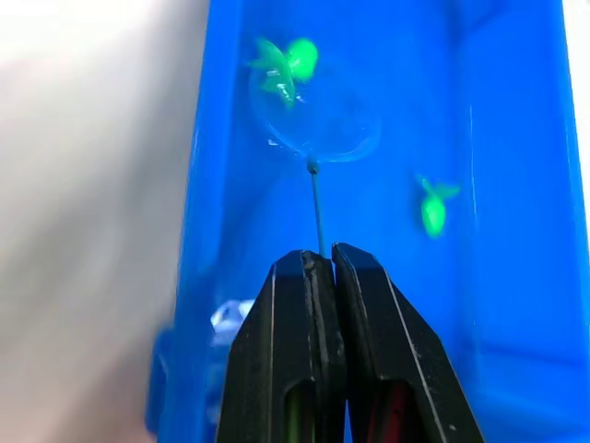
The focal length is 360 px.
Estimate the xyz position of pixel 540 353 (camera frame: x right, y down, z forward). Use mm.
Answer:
(123, 67, 178)

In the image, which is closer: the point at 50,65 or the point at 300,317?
the point at 300,317

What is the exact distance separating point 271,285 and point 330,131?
125 mm

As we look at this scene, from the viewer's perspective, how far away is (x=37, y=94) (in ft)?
0.478

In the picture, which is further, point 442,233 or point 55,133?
point 442,233

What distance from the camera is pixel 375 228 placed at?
190 millimetres

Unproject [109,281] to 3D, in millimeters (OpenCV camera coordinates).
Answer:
(-72, 24, 139)

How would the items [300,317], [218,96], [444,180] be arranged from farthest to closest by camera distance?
[444,180]
[218,96]
[300,317]

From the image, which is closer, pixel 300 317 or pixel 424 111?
pixel 300 317

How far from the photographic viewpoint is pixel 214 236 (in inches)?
4.10

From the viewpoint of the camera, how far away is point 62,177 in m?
0.142

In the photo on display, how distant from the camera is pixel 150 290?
0.144 meters

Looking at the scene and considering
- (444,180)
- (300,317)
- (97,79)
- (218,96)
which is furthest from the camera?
(444,180)

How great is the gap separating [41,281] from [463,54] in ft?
0.869

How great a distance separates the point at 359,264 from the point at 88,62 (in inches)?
6.00

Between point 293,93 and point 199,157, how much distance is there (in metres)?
0.082

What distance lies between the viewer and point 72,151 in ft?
0.478

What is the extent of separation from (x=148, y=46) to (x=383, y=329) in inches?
6.50

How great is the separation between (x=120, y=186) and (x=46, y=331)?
0.197ft

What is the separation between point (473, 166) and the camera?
0.722 ft

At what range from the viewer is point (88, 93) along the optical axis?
153 millimetres

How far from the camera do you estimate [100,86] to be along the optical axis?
0.156 meters

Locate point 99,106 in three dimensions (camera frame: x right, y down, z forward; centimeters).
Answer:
(-8.4, -4.8, 15.3)
